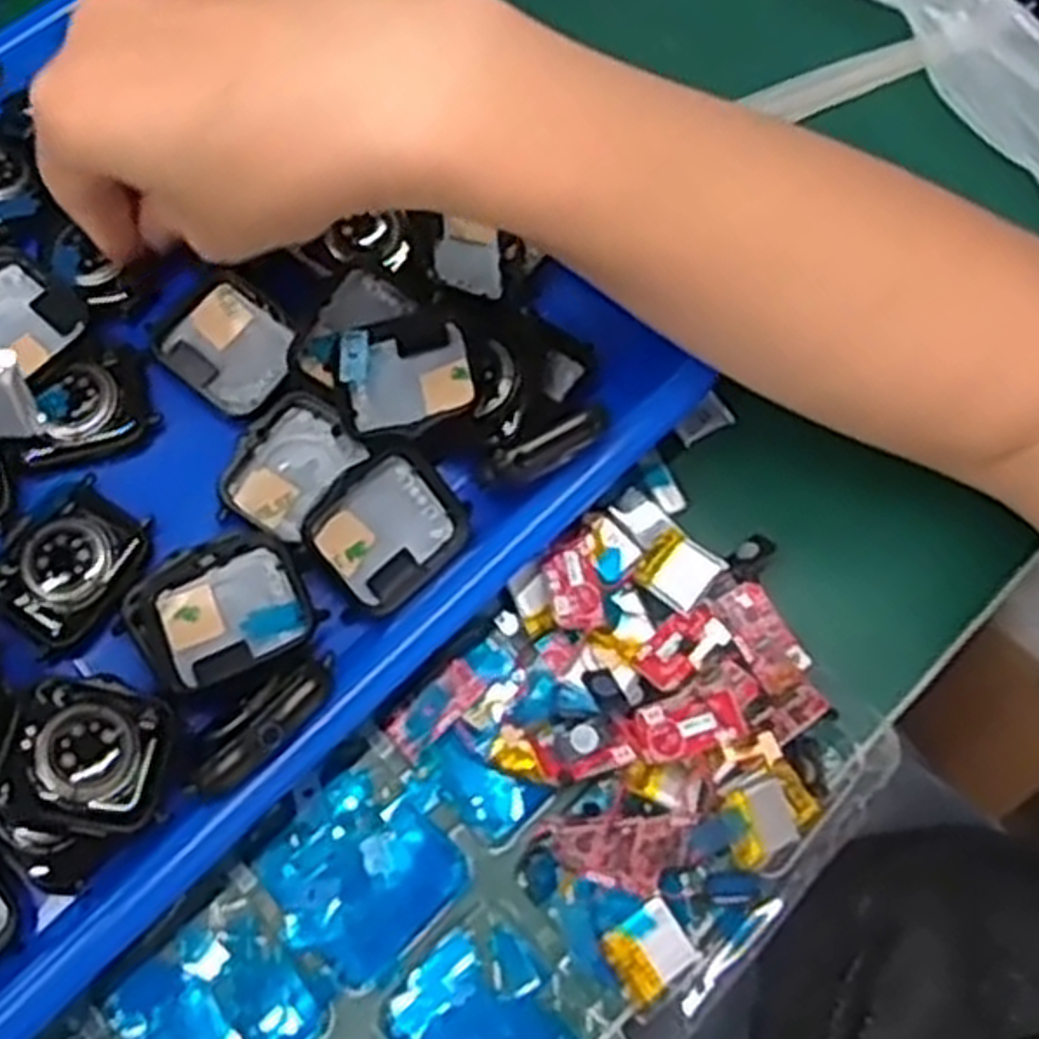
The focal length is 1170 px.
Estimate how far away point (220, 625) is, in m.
0.312
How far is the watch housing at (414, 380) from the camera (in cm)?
34.2
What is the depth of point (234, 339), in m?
0.352
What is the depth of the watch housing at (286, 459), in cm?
34.3
